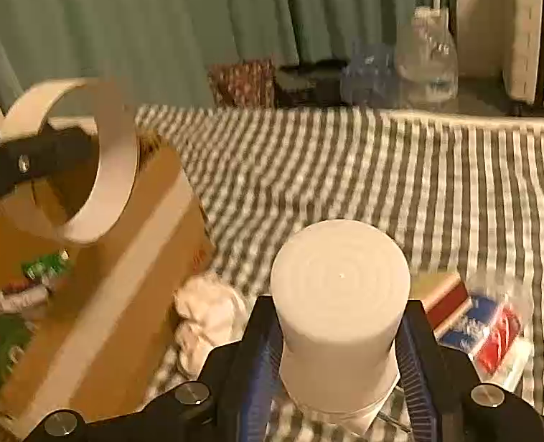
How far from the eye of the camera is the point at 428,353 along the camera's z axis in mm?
86

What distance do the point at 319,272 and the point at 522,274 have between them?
34.2cm

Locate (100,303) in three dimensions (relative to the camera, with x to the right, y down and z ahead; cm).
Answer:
(-12.6, 6.0, 30.2)

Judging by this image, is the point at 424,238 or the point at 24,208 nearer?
the point at 24,208

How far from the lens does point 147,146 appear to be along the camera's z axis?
39.4cm

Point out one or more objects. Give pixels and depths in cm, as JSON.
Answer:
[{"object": "white jar", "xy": [339, 310], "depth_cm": 9.5}, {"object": "box", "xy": [110, 310], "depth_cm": 31.2}, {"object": "red-labelled bottle", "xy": [491, 325], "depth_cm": 28.1}, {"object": "crumpled white cloth", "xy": [211, 313], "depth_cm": 38.5}]

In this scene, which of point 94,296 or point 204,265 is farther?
point 204,265

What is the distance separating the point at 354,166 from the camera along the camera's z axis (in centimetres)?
51.6

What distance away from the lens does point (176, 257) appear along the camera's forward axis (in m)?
0.40

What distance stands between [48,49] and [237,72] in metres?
0.97

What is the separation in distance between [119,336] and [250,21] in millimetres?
1919

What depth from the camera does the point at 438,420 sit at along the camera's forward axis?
6.7 cm

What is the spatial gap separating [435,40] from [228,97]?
2.821 feet

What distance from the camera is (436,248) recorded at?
40.5 centimetres

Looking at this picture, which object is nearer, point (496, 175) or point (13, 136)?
point (13, 136)

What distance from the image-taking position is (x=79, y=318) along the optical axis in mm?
283

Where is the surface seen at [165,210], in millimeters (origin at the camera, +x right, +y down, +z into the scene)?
(-93, -8, 380)

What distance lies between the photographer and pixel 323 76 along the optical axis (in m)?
2.11
